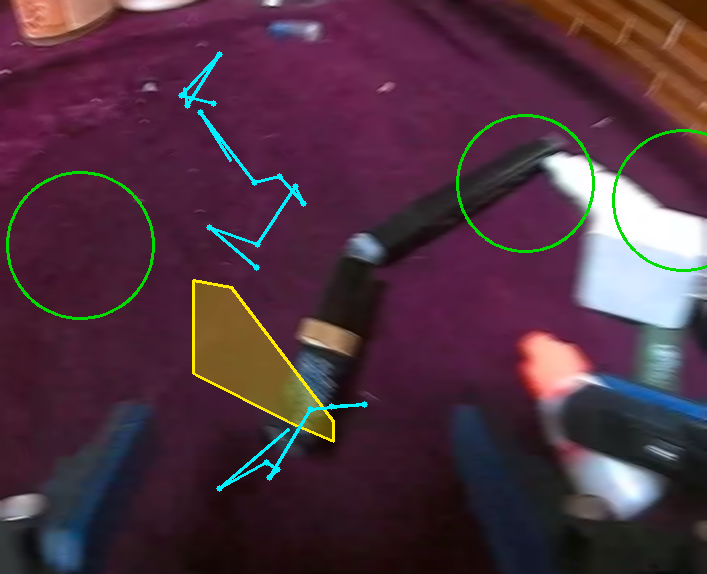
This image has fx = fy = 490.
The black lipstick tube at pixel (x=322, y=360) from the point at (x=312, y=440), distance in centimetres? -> 2.6 cm.
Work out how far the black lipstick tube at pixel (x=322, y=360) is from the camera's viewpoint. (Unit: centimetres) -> 15.8 cm.
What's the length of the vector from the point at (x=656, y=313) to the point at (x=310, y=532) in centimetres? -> 16.6 cm.
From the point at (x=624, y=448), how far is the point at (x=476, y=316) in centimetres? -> 8.6 cm.
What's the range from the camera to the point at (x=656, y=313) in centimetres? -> 18.6 cm.
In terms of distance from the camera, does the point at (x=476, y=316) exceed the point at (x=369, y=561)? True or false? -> True.
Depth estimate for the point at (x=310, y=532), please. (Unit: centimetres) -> 14.2 cm.
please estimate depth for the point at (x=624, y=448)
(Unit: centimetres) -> 12.6 cm.
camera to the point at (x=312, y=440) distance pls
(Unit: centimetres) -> 14.8 cm.
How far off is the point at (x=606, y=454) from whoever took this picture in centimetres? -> 13.2 cm.
